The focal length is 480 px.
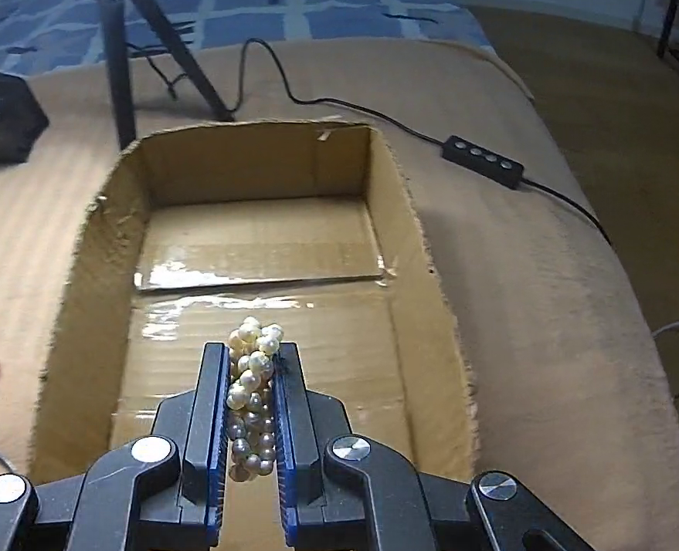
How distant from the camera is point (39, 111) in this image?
0.38m

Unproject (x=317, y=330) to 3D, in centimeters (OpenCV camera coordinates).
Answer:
(-1.2, 3.1, 27.0)

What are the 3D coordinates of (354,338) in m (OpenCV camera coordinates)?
(0.009, 0.035, 0.268)

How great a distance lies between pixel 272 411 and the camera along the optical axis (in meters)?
0.11

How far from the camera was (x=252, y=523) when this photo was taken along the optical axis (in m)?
0.20

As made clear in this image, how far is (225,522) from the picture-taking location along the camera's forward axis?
0.20 metres

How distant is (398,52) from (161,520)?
0.54 m

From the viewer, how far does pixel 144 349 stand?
0.833 feet

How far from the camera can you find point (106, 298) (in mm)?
242

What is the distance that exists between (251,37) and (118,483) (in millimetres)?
586

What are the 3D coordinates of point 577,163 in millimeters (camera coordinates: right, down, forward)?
(537, -229, 940)

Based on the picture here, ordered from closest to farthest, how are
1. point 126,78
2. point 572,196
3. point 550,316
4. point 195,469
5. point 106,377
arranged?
point 195,469 → point 106,377 → point 550,316 → point 126,78 → point 572,196

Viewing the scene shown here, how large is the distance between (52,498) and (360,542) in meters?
0.05

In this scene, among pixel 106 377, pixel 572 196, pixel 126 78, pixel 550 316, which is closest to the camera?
pixel 106 377

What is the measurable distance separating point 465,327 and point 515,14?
1651 mm

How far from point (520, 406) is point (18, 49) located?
2.646ft

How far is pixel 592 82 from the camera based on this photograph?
1.19 meters

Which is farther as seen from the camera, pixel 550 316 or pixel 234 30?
pixel 234 30

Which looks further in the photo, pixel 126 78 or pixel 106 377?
pixel 126 78

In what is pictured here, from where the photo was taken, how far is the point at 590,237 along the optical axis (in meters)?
0.34

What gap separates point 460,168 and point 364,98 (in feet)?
0.42

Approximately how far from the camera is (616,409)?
248mm
